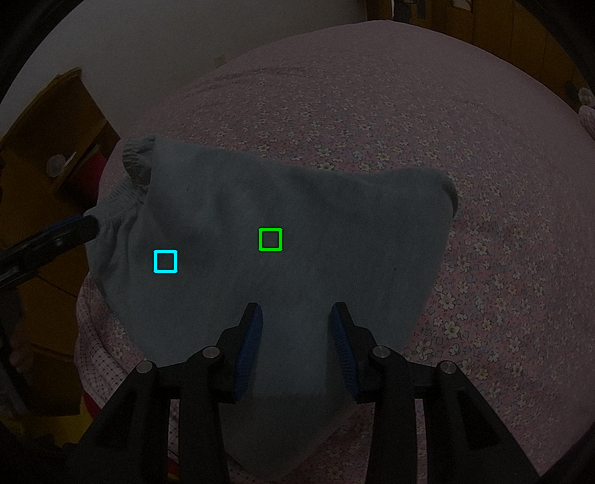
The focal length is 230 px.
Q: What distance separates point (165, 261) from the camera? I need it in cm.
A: 13
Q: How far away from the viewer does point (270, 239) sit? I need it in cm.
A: 12
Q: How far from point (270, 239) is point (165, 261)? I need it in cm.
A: 7
